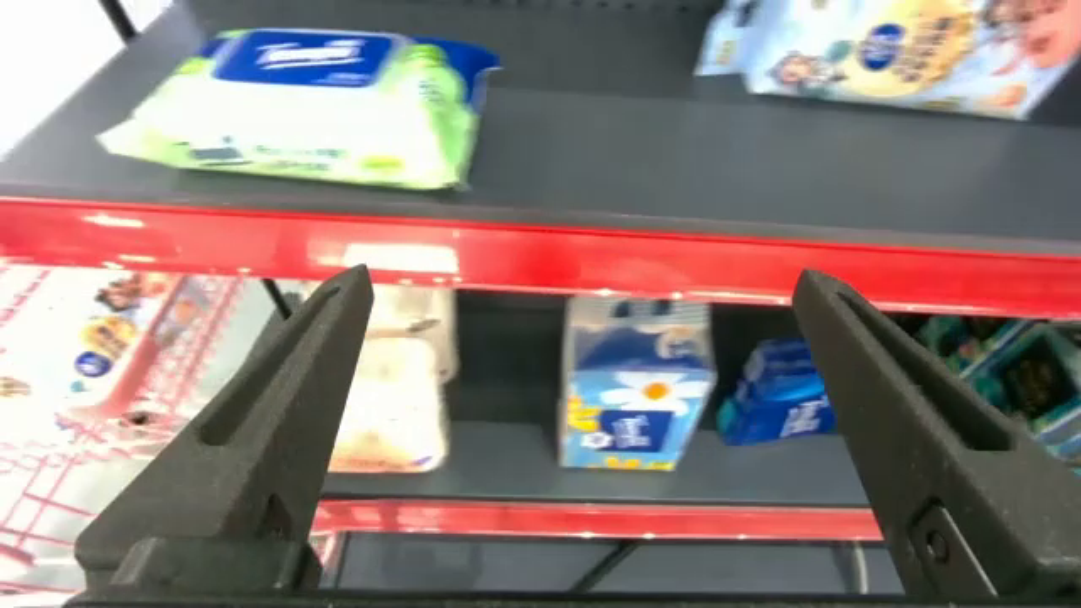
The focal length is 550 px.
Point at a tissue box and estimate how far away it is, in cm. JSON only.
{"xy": [639, 377], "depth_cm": 51.1}
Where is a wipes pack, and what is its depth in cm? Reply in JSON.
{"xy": [316, 103], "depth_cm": 29.3}
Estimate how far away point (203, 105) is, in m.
0.30
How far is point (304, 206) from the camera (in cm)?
31.2
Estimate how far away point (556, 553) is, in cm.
96.2
